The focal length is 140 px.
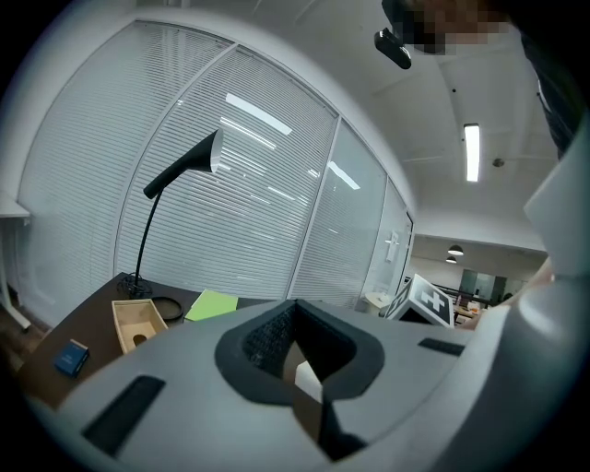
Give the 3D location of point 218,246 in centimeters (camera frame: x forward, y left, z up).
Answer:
(67.2, 40.2, -5.7)

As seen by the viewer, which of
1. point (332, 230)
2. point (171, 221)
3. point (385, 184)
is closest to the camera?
point (171, 221)

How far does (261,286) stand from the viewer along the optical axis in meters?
0.835

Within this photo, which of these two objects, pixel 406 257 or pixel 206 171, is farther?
pixel 406 257

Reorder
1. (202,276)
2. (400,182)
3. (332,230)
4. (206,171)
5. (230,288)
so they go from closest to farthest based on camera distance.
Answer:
(206,171) → (202,276) → (230,288) → (332,230) → (400,182)

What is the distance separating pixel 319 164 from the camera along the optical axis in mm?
972

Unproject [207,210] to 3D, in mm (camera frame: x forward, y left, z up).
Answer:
(625, 436, 125)

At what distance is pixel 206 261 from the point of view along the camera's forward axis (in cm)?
64.4

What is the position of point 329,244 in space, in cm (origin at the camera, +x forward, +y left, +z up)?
(110.7, -28.0, -7.4)

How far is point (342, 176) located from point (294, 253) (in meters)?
0.774

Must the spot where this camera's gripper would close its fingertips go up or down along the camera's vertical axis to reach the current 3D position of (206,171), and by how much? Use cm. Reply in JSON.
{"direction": "up", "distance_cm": 25.5}

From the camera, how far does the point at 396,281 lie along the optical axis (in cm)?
244.4

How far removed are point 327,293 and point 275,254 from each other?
65.8 centimetres

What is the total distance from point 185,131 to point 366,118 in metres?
1.836

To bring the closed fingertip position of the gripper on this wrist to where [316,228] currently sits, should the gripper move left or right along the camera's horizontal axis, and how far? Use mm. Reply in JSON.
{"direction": "right", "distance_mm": 150}

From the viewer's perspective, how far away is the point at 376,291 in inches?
71.59

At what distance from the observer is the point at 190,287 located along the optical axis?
0.604 m

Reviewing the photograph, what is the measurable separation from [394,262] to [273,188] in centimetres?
238.1

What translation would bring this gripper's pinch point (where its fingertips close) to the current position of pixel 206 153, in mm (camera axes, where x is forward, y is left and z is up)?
(212, 257, 287)

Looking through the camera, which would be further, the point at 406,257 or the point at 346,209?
the point at 406,257

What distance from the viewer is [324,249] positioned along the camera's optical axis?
1.085 meters

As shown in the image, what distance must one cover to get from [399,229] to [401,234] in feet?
0.586

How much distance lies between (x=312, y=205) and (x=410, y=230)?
3.013m

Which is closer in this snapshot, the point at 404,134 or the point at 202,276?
the point at 202,276

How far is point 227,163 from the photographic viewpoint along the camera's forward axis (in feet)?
2.108

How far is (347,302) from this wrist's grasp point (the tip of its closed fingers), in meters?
1.552

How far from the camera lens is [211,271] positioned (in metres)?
0.663
